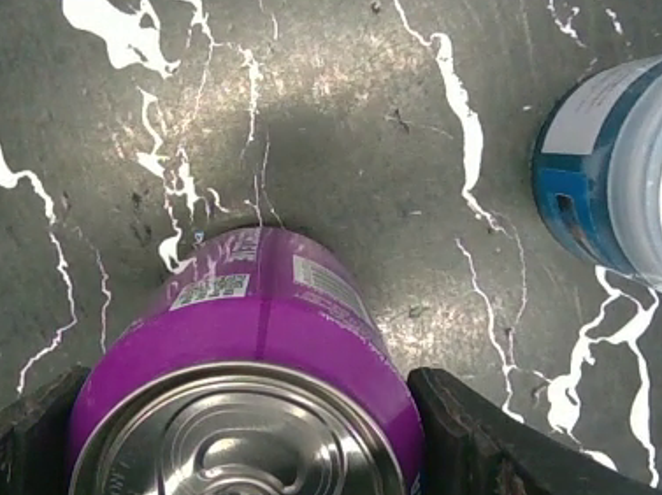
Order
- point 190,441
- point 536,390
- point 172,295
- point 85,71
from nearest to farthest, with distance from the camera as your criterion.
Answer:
point 190,441, point 172,295, point 85,71, point 536,390

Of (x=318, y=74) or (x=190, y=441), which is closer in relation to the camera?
(x=190, y=441)

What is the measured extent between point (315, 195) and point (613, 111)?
8.8 centimetres

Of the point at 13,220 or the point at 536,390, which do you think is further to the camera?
the point at 536,390

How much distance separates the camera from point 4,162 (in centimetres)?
21.1

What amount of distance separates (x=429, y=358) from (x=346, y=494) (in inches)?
4.88

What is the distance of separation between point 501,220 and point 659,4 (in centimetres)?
7.9

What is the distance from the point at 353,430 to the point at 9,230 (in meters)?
0.152

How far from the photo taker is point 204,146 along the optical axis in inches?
8.48

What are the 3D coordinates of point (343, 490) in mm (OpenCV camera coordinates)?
(2, 40, 112)

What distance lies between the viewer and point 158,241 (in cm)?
21.9

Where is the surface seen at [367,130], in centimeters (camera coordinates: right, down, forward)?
(1.1, -3.6, 21.9)

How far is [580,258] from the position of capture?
231 millimetres

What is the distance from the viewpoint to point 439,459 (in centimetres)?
11.4

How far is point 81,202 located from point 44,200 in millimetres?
12

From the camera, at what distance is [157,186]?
8.50 inches

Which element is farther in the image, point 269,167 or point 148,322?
point 269,167

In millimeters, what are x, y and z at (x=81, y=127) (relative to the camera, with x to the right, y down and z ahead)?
(-77, -37, 212)

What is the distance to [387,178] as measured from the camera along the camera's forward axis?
221mm

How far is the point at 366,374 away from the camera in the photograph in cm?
11.9

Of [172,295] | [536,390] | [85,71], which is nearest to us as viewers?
[172,295]

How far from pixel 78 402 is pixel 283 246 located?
7.9 cm

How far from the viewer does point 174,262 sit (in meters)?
0.220
